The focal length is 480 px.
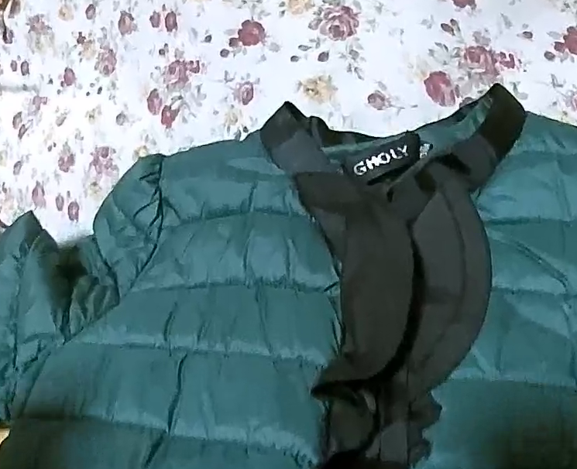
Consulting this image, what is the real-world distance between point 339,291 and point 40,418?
20.0 cm

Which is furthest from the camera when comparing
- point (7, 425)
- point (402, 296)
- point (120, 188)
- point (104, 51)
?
point (104, 51)

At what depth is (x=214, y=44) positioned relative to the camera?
1.317 feet

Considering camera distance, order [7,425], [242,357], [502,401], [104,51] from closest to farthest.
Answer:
[502,401], [242,357], [7,425], [104,51]

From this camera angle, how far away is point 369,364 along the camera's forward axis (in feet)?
0.69

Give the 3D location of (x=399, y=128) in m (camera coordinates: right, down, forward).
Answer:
(0.078, -0.081, 0.345)

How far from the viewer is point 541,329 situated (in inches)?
8.18

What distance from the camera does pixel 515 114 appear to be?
28.5 cm

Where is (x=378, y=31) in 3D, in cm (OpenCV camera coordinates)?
(6.1, -16.4, 35.1)

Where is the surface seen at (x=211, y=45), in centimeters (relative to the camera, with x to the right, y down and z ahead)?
(-7.3, -17.2, 40.2)

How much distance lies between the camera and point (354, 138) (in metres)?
0.33

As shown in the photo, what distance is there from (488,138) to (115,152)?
0.34m

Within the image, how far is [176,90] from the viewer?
422 mm

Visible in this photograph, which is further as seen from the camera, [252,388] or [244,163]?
[244,163]

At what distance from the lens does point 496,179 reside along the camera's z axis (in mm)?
271

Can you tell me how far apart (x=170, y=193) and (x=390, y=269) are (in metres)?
0.19

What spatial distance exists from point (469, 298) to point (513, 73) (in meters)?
0.19

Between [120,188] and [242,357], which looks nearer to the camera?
[242,357]

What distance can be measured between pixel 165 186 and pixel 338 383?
21.9 cm

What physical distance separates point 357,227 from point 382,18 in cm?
18.8

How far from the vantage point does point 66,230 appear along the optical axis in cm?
48.6

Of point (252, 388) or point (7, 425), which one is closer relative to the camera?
point (252, 388)

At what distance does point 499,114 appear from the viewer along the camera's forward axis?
0.937 ft
